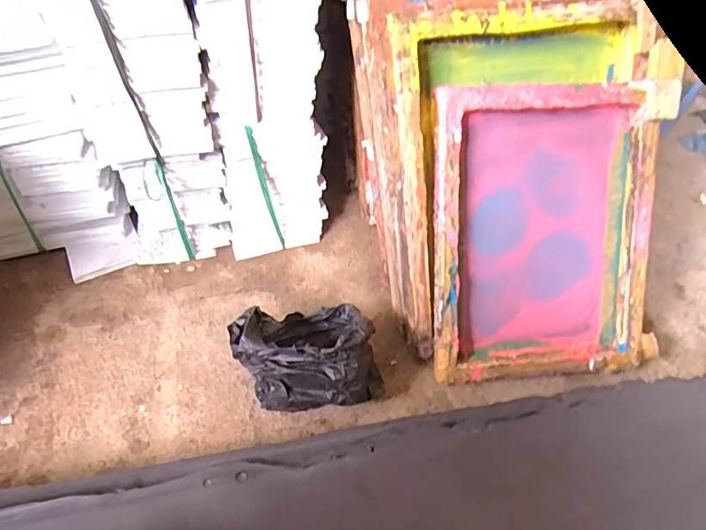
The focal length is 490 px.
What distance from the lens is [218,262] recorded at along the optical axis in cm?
84.3

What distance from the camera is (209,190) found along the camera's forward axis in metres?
0.768

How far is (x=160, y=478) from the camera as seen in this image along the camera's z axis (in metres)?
0.546

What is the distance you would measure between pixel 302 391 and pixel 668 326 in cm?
57.3

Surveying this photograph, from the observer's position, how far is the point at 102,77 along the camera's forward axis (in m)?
0.592

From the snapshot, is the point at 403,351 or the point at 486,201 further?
the point at 403,351

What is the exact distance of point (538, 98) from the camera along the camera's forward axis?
1.978 feet

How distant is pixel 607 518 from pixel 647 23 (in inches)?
22.36

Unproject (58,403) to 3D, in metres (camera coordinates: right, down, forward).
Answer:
(-0.398, 0.186, 0.669)

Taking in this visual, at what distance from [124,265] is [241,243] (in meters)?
0.193

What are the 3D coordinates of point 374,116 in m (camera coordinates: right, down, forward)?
(0.029, -0.195, 0.650)

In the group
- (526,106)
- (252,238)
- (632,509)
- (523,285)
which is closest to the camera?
(632,509)

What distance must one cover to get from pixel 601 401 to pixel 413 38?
47.9cm

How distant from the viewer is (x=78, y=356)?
2.371 feet

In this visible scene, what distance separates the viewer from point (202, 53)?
59.8 centimetres

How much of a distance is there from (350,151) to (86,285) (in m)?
0.496

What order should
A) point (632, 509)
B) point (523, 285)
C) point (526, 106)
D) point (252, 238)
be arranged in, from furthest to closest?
point (252, 238)
point (523, 285)
point (526, 106)
point (632, 509)

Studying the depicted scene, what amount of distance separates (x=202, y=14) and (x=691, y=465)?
76.1cm

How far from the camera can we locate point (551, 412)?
580 mm

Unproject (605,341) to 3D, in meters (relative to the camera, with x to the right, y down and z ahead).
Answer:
(0.363, 0.110, 0.709)

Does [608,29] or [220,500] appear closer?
[220,500]

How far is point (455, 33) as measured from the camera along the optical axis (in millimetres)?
561

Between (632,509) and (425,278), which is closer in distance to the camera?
(632,509)
